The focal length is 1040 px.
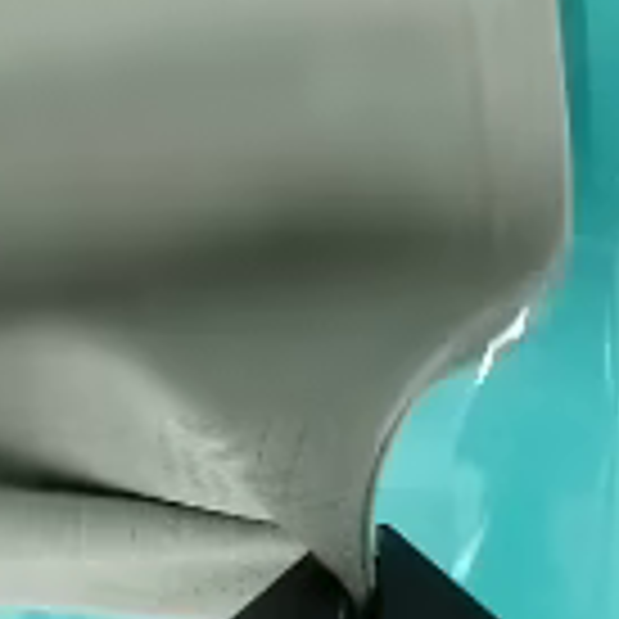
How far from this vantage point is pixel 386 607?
130 mm

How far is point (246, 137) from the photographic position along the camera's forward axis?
250 mm

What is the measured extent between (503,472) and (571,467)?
1.8cm

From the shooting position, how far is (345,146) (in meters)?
0.25

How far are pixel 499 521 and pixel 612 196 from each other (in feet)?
0.31

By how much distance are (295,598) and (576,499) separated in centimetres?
16.4

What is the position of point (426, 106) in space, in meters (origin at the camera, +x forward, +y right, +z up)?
(0.243, 0.027, 0.047)

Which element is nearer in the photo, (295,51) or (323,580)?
(323,580)

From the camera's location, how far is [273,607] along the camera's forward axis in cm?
13.2

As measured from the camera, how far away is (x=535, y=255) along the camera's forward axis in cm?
25.2

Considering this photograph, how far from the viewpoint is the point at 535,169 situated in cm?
24.5

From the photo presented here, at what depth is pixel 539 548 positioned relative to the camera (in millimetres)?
285

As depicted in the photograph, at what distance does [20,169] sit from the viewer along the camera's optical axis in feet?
0.85

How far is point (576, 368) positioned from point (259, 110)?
0.10 meters

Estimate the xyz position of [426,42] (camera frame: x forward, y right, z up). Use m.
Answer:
(0.238, 0.026, 0.059)

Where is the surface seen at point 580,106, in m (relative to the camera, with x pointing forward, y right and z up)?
(0.237, 0.061, 0.045)

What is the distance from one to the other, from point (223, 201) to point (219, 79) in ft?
0.09

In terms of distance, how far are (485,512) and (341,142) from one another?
0.361ft

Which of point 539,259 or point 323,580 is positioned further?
point 539,259

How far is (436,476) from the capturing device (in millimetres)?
281

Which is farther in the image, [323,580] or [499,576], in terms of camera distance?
[499,576]
